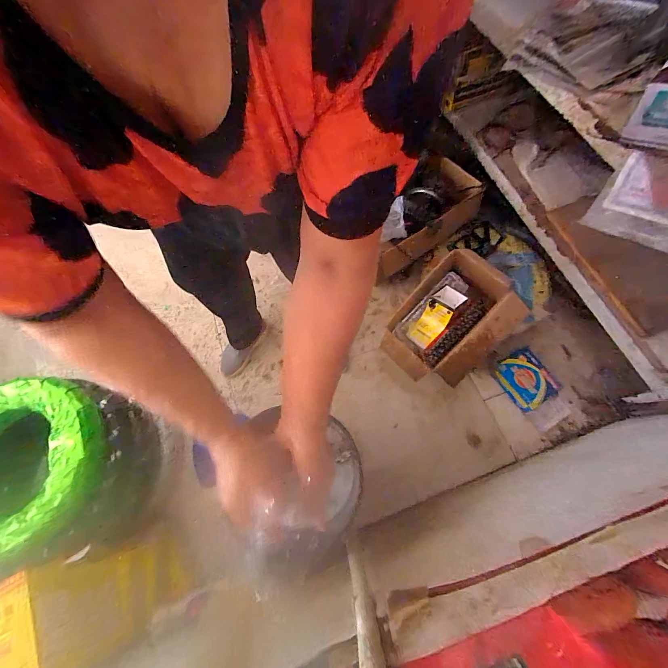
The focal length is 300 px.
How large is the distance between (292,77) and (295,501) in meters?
0.795

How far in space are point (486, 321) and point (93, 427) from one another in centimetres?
114.2

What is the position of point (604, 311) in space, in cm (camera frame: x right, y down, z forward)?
(86.2, -7.3, 96.9)

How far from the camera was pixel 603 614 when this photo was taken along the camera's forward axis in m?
0.268

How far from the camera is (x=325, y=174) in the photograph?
0.726 ft

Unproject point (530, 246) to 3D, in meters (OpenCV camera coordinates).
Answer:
(0.726, -0.325, 1.127)

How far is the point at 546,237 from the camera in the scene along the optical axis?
1.067 metres

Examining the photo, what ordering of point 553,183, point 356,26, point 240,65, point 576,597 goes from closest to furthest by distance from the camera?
1. point 356,26
2. point 240,65
3. point 576,597
4. point 553,183

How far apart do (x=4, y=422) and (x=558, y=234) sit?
176.0 cm

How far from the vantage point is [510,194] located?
1092 millimetres

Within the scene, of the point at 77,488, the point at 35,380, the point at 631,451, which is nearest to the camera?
the point at 77,488

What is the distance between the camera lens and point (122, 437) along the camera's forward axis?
836 mm

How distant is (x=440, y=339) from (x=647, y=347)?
568 millimetres

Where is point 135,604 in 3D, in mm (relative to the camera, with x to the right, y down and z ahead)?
(-493, 673, 756)

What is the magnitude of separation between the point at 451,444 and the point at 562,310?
2.245ft

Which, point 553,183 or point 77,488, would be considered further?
point 553,183

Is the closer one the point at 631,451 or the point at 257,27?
the point at 257,27

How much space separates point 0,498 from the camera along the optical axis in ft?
2.483

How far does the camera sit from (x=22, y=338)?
6.022 feet

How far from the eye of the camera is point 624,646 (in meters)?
0.237

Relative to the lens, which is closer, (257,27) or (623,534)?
(257,27)

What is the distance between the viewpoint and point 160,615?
30.45 inches

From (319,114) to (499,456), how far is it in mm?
1116
